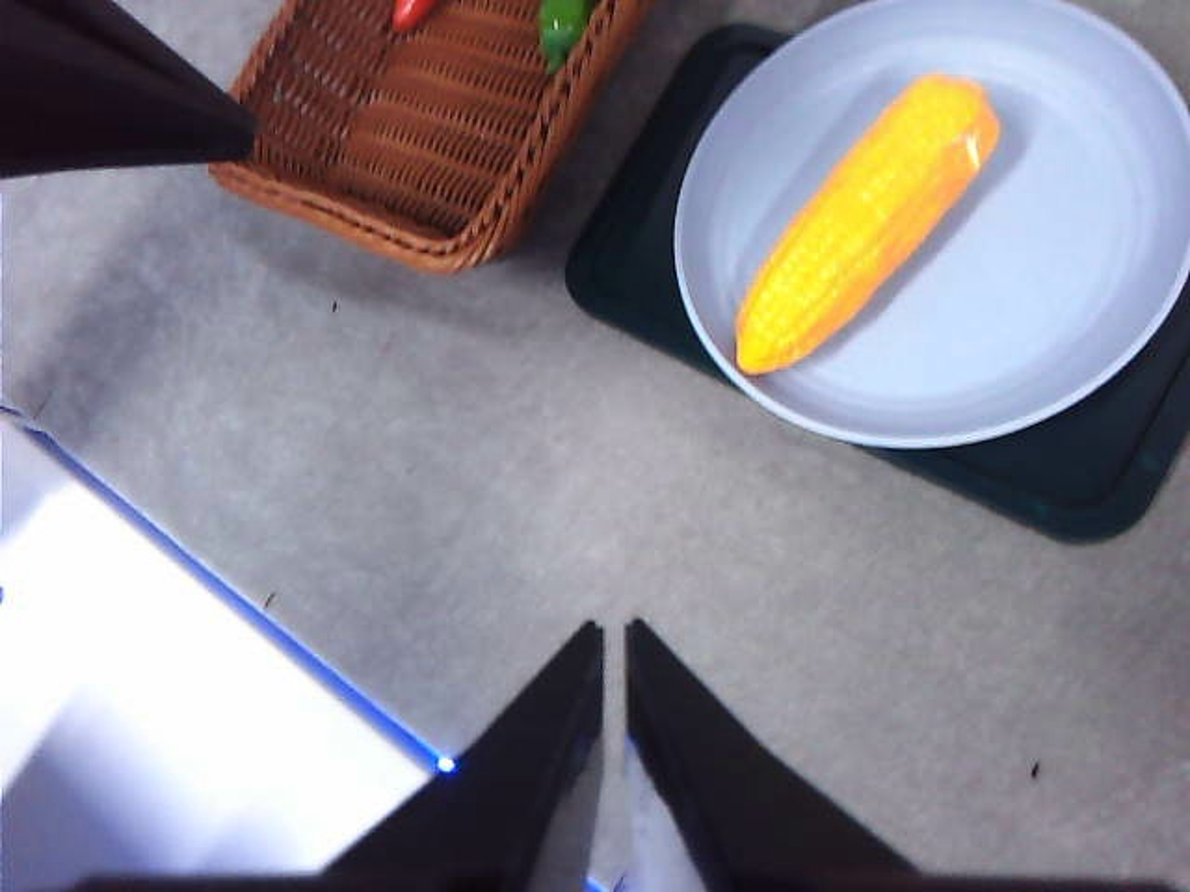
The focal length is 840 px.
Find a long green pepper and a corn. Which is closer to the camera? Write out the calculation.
Long green pepper: pixel (555, 28), depth ≈ 40.8 cm
Corn: pixel (889, 190), depth ≈ 32.1 cm
Comparison: 32.1 < 40.8
Answer: corn
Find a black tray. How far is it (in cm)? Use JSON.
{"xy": [1081, 474], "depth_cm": 31.6}
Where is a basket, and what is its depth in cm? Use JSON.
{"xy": [415, 144], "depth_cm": 46.0}
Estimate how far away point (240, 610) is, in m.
0.427
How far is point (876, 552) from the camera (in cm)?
33.6
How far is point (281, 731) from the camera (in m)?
0.398
